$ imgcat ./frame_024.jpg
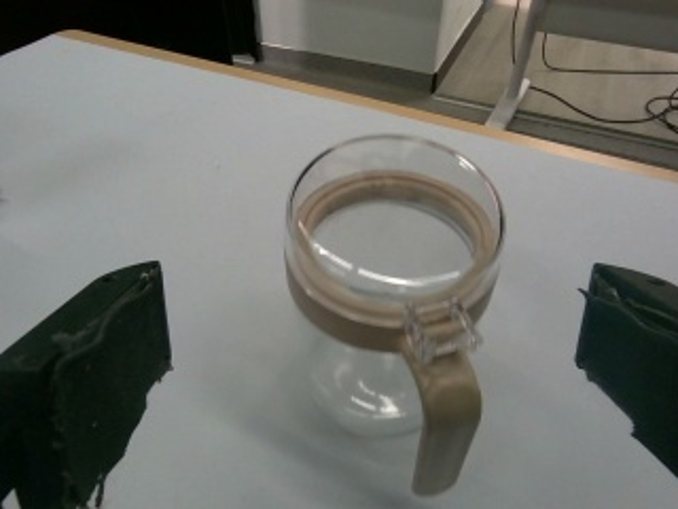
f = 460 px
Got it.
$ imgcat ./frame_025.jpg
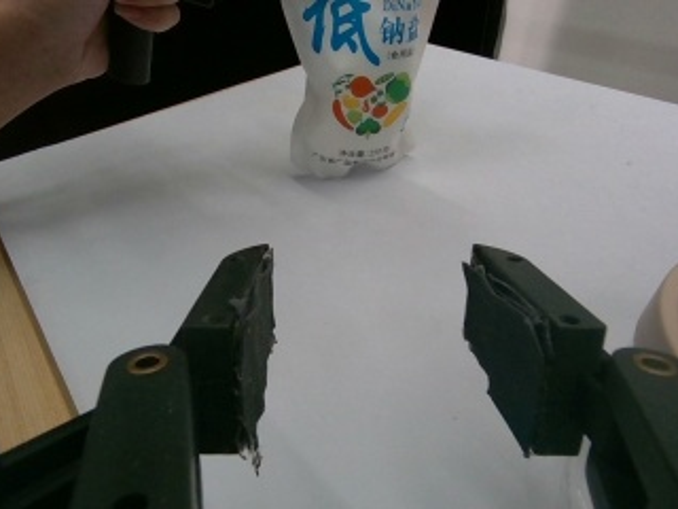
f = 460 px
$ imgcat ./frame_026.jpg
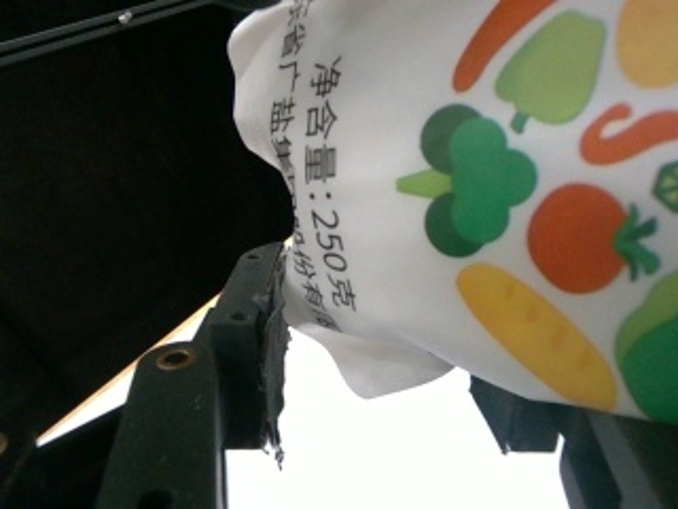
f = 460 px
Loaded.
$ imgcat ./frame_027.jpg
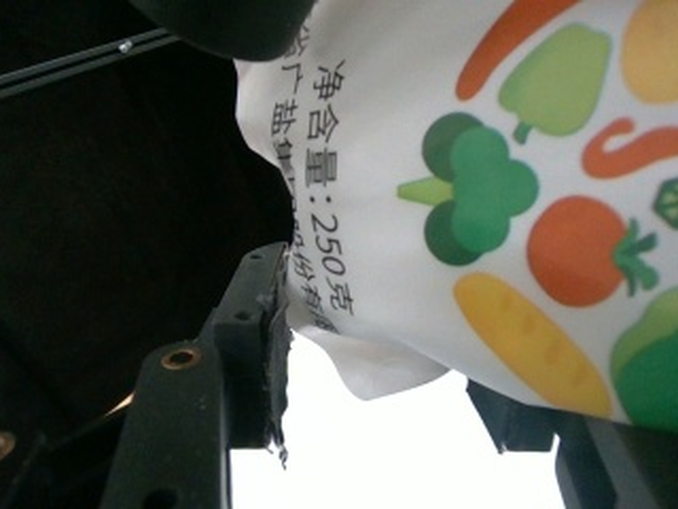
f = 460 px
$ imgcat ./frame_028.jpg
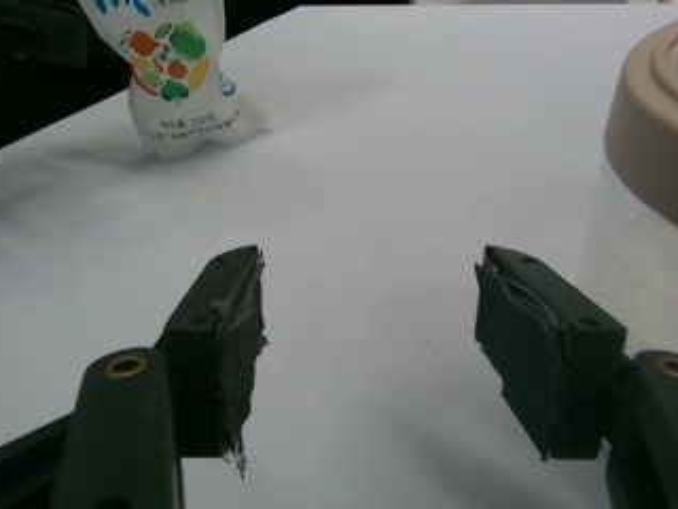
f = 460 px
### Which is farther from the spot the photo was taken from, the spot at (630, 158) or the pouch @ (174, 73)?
The pouch @ (174, 73)

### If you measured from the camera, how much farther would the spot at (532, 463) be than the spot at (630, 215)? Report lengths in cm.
Approx. 3.6 cm

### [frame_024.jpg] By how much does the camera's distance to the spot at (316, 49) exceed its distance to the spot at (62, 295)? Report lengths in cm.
Approx. 145.4 cm

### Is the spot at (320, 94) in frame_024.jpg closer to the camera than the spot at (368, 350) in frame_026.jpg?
No

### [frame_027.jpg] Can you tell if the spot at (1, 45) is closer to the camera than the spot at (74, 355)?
Yes

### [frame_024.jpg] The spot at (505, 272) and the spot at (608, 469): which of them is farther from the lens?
The spot at (505, 272)

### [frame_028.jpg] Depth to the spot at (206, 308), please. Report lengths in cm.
Approx. 7.7 cm

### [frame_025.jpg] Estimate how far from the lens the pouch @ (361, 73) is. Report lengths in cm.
Approx. 27.5 cm

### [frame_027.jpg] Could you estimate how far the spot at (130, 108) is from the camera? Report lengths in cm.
Approx. 104.3 cm

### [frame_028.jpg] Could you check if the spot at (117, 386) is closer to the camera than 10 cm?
Yes

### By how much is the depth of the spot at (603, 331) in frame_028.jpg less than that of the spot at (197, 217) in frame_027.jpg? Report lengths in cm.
112.4 cm

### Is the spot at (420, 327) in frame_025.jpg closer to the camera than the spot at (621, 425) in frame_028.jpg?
No

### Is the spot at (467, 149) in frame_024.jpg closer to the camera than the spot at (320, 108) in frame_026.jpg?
No

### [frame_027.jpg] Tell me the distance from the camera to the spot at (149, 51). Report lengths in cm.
Approx. 106.2 cm

